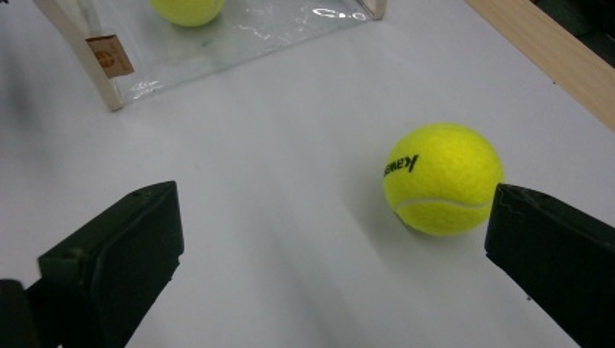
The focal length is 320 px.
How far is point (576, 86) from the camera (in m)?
0.297
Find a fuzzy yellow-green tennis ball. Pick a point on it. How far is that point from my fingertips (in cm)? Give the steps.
Where the fingertips would meet: at (331, 192), depth ~ 11.2 cm
Fuzzy yellow-green tennis ball: at (443, 170), depth ~ 15.9 cm
Forward = object depth - fingertip depth = 15.9 - 11.2 = 4.7 cm
Right of the fingertips ~ 6.0 cm
Down from the fingertips ~ -0.8 cm
Total distance = sqrt(forward**2 + right**2 + down**2) = sqrt(4.7**2 + 6.0**2 + (-0.8)**2) = 7.7 cm
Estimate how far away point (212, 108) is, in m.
0.244
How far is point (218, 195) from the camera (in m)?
0.213
